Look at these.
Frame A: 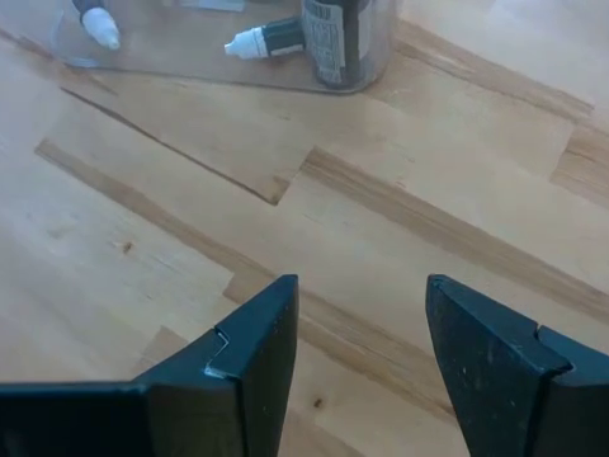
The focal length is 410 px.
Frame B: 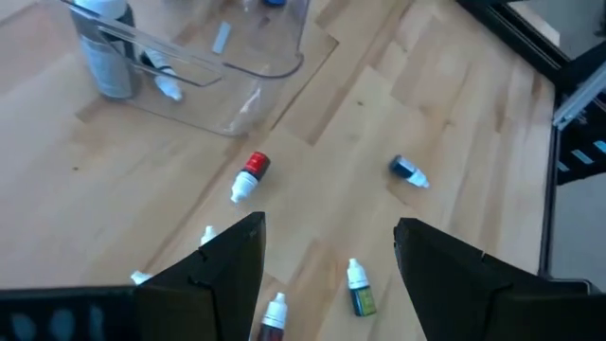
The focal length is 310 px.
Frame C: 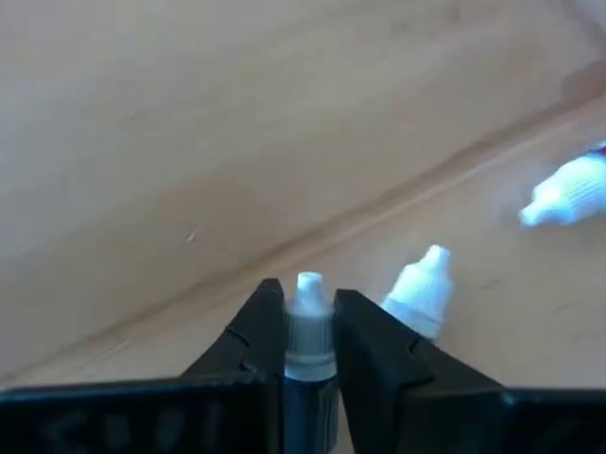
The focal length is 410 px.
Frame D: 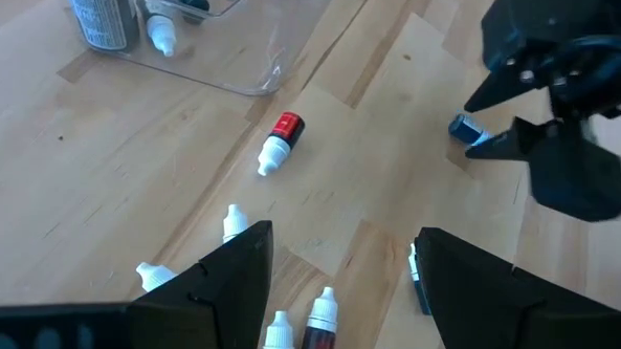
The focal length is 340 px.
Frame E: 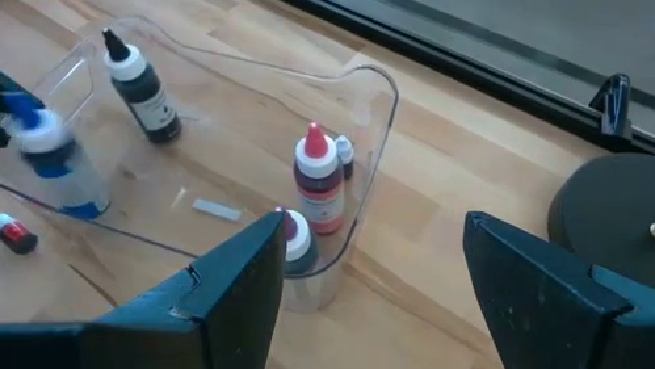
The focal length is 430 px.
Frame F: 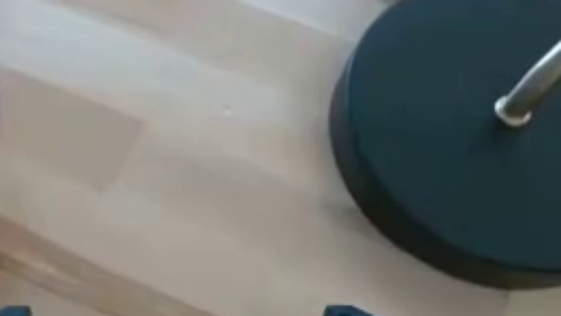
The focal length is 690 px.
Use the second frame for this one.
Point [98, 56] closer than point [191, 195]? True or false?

True.

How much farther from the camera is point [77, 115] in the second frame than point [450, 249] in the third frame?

11.2 centimetres.

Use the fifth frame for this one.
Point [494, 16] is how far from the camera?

183.8 centimetres.

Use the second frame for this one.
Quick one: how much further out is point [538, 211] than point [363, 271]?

13.9 centimetres.

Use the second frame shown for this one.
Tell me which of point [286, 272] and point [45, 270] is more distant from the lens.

Point [286, 272].

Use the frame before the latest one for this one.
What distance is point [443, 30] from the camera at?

180.0 centimetres.

